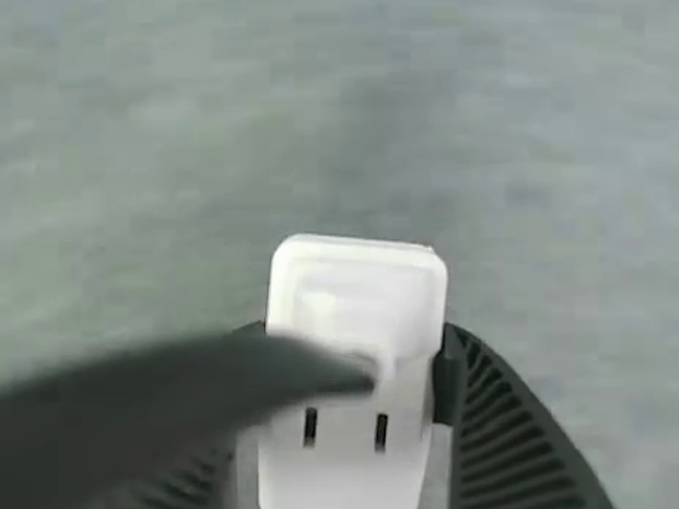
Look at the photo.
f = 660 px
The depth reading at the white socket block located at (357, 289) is 4.7 in.
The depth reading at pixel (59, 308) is 8.8 in.
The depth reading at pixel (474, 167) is 10.0 in.
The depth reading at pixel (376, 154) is 9.9 in.
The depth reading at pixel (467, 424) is 4.0 in.
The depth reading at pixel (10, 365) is 8.6 in.
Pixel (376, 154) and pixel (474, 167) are 1.5 in apart.
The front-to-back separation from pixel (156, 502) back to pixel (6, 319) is 5.4 in.
